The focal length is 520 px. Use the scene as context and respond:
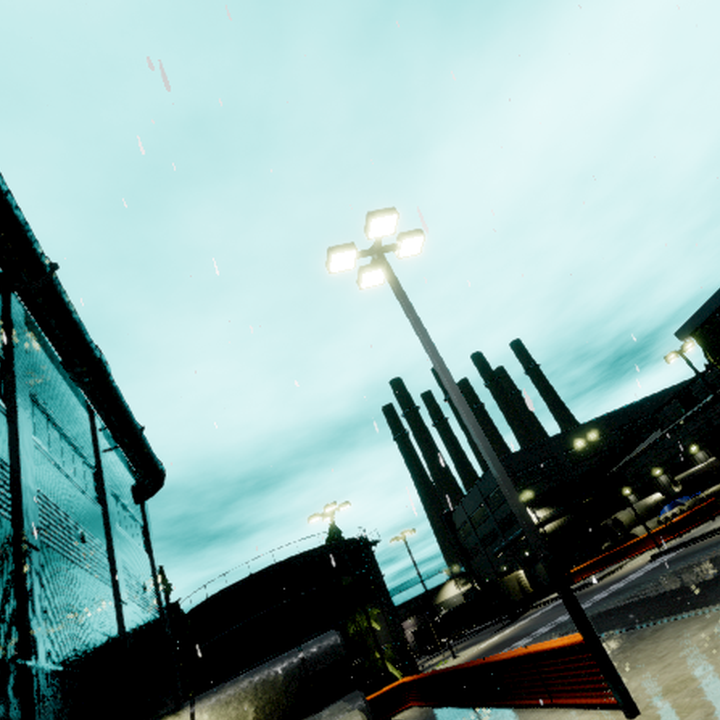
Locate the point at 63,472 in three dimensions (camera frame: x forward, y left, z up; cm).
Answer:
(1721, 903, -338)

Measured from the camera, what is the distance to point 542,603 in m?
51.5

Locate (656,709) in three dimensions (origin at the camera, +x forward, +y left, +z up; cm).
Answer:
(749, -432, -501)

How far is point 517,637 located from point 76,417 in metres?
28.7

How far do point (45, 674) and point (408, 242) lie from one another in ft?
39.2

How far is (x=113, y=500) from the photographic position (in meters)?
23.6

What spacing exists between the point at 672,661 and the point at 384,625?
41.0 meters

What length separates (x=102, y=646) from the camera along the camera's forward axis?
1662 cm

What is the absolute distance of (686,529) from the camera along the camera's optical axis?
39.0m

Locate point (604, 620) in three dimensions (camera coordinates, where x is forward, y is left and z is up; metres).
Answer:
(20.31, -9.74, -10.16)

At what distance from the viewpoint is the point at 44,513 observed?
14670 mm

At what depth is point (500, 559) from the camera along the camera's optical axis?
68356mm

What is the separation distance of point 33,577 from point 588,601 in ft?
97.1

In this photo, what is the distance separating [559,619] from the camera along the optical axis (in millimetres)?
30024

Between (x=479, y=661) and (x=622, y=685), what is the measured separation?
22.7 feet

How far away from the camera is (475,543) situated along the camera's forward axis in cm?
7444

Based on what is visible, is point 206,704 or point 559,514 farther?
point 559,514

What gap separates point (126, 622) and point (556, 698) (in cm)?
1474

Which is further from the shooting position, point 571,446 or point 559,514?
point 571,446

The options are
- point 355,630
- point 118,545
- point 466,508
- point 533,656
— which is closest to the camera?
point 533,656

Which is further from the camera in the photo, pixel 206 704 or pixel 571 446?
pixel 571 446

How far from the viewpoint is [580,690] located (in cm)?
943

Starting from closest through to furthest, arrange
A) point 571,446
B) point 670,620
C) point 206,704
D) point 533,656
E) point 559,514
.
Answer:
1. point 533,656
2. point 670,620
3. point 206,704
4. point 559,514
5. point 571,446
